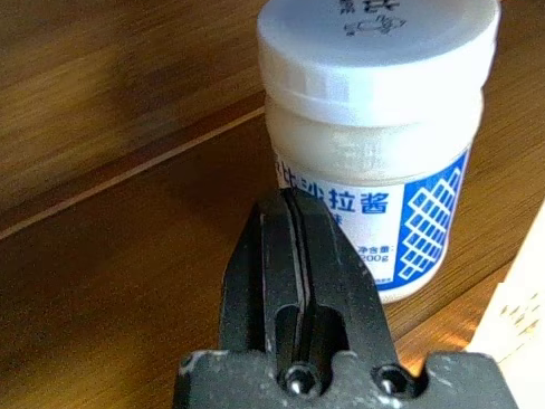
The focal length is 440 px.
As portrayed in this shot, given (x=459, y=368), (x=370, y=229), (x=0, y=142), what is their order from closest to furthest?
(x=459, y=368), (x=370, y=229), (x=0, y=142)

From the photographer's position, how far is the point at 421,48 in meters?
0.091

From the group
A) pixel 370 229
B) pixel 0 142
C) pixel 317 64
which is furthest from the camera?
pixel 0 142

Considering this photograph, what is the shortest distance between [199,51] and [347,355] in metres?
0.178

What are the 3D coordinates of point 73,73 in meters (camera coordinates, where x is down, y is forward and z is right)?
(-0.057, 0.184, -0.087)

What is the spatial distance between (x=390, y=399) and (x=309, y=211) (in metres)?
0.043

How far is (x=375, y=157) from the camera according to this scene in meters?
0.103

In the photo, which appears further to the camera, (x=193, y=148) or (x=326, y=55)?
(x=193, y=148)

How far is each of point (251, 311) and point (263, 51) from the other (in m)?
0.063

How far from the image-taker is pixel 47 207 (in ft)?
0.689

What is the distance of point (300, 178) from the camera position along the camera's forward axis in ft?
0.380

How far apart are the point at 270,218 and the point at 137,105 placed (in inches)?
5.75

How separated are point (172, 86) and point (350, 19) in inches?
5.12

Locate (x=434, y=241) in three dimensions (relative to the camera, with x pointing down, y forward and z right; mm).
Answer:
(11, 135, 49)

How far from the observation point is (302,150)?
10.9 cm

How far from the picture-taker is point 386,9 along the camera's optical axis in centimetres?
10.4

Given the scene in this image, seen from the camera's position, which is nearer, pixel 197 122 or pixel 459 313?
pixel 459 313

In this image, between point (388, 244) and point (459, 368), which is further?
point (388, 244)

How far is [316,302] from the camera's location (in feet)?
0.243

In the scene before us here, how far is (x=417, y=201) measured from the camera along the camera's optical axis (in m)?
0.116

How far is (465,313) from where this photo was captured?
0.146 meters

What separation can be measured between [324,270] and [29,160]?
0.572 feet

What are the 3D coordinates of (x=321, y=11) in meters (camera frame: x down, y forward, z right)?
(-0.048, 0.107, 0.012)
